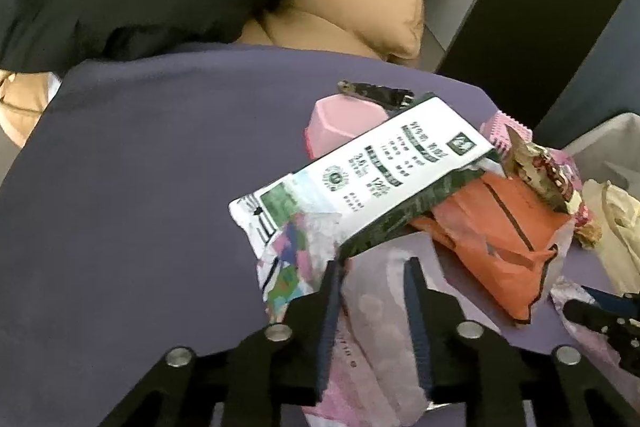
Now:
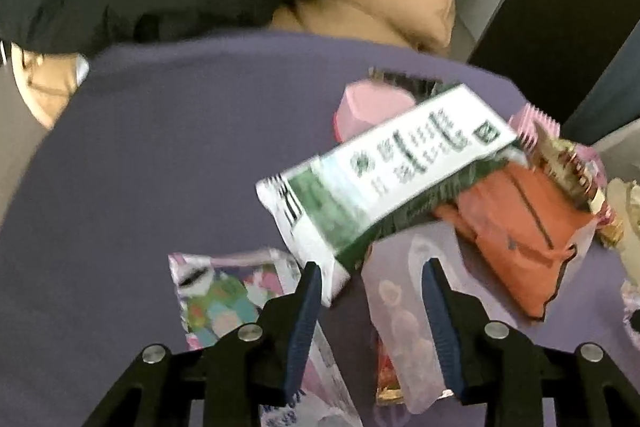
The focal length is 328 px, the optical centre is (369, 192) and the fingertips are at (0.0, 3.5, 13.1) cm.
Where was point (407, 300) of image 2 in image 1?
[388, 313]
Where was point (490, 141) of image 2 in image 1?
[465, 152]
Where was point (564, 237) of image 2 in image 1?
[543, 239]
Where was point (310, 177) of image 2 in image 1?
[283, 194]
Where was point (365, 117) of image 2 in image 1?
[337, 131]
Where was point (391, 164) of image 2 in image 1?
[365, 178]
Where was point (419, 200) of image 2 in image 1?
[394, 213]
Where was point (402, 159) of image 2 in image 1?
[376, 173]
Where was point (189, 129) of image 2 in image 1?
[159, 147]
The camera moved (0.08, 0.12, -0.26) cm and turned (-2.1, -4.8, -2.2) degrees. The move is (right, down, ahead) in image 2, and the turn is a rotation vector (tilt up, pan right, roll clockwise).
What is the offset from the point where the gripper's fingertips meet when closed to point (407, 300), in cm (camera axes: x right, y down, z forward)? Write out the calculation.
Match in image 1: (388, 313)
Lens distortion: small
Corrected for the turn = (388, 313) rotated by (2.1, 4.8, 2.2) degrees = (411, 302)
Shift in x = 411 - 407 = 4 px, too small to triangulate
Depth ~ 14.2 cm
Right of the camera ~ 1.7 cm
Down from the camera ~ 4.9 cm
From the fingertips = (right, down, depth) - fingertips = (1.7, 4.9, 14.2) - (0.0, 3.5, 13.1) = (1.7, 1.4, 1.1) cm
Between the fingers? maybe
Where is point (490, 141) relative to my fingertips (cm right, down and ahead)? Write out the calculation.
Match in image 1: (465, 152)
Lens distortion: small
Corrected for the turn = (465, 152) rotated by (2.1, 4.8, 2.2) degrees = (498, 143)
Shift in x = 498 - 490 = 8 px, too small to triangulate
Depth ~ 18.5 cm
Right of the camera ~ 7.3 cm
Down from the camera ~ -3.0 cm
From the fingertips = (right, down, depth) - fingertips = (7.3, -3.0, 18.5) - (0.0, 3.5, 13.1) = (7.3, -6.5, 5.4) cm
Between the fingers? no
